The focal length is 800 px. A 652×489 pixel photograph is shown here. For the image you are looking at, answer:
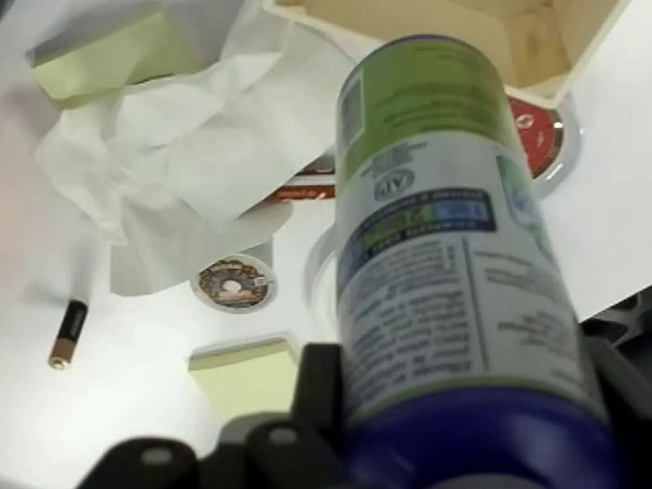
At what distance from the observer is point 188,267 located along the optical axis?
17.36 inches

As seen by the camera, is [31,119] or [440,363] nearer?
[440,363]

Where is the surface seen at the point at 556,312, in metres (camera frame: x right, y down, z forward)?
(0.042, 0.012, 0.146)

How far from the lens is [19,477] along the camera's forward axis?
2.328ft

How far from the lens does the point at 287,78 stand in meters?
0.39

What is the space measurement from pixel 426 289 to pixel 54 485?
2.177 feet

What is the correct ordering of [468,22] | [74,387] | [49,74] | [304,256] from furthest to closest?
1. [74,387]
2. [304,256]
3. [49,74]
4. [468,22]

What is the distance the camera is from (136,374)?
23.27 inches

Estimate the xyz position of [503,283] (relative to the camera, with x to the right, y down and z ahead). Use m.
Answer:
(0.032, 0.007, 0.145)

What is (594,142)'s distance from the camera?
0.43m

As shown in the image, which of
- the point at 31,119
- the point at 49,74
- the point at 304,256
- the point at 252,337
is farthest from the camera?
the point at 252,337

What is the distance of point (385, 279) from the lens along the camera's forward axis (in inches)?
5.97

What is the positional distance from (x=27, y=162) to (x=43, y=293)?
0.11 metres

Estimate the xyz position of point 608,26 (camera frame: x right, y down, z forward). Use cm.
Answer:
(10.8, -8.3, 31.4)

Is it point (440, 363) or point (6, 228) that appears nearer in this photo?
point (440, 363)

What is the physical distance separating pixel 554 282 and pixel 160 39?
285 millimetres

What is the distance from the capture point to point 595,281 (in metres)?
0.49

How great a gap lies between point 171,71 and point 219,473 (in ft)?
1.02

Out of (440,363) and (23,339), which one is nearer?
(440,363)

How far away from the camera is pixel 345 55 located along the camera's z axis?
38.9 centimetres

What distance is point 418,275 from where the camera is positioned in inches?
5.83

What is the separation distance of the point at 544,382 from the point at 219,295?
1.120 feet

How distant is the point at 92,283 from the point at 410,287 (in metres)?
0.42
